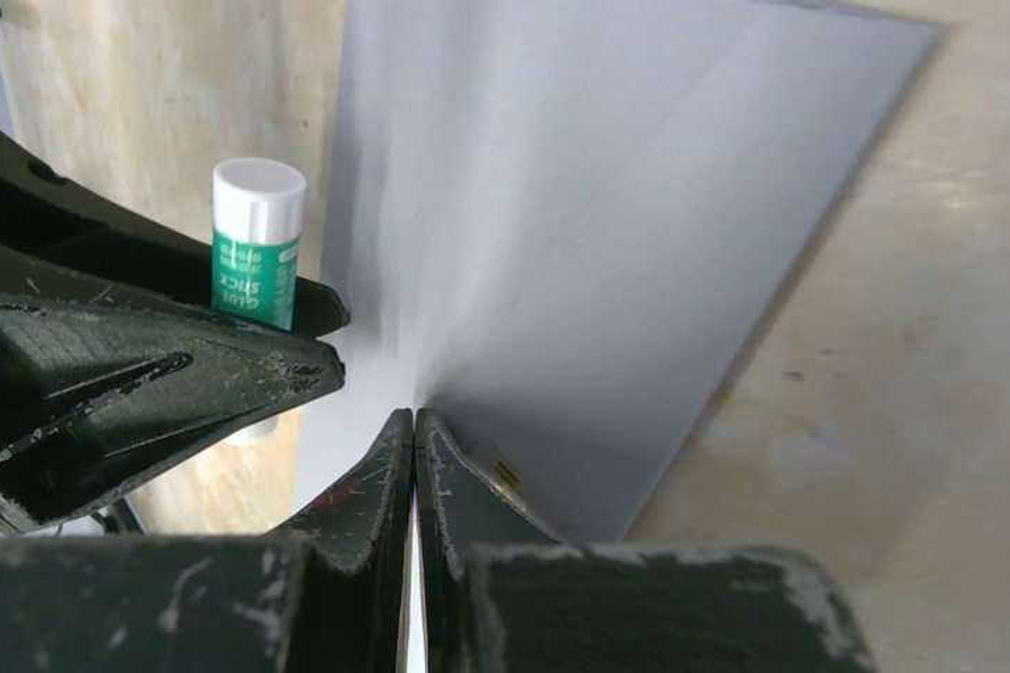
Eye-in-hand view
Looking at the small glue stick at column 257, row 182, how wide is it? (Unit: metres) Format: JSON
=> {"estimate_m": 0.018}
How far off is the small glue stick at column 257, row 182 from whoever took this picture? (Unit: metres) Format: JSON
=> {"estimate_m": 0.127}
